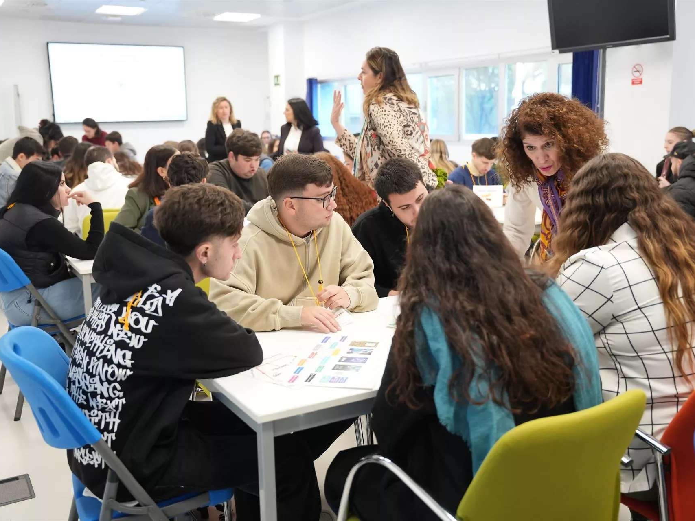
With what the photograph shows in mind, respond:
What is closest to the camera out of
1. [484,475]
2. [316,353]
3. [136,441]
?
[484,475]

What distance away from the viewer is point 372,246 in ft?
9.22

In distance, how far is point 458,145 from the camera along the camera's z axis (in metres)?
9.10

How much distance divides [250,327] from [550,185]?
4.58 feet

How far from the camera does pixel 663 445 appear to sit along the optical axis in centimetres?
149

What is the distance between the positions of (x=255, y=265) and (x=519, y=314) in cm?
121

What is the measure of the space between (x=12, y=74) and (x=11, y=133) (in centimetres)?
98

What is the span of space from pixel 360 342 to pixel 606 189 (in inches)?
32.0

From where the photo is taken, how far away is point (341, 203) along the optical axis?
3.26 meters

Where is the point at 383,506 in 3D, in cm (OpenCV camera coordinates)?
(8, 54, 143)

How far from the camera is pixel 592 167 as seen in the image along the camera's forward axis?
177cm

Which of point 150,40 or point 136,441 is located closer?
point 136,441

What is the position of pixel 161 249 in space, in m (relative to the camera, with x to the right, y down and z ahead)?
(-0.47, -0.03, 1.65)

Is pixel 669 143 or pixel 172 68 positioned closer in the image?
pixel 669 143

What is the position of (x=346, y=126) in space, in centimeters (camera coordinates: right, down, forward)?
(-2, -234, 1138)

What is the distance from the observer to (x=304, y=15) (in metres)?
11.1

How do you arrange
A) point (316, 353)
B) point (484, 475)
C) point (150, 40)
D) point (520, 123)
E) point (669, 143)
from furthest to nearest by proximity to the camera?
point (150, 40)
point (669, 143)
point (520, 123)
point (316, 353)
point (484, 475)

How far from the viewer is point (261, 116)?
43.6 ft

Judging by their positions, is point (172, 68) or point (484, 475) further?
point (172, 68)

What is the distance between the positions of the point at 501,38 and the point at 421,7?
1.63 m

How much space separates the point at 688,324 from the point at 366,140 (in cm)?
244

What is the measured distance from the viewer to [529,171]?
2781 millimetres

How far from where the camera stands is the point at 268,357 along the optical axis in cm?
185
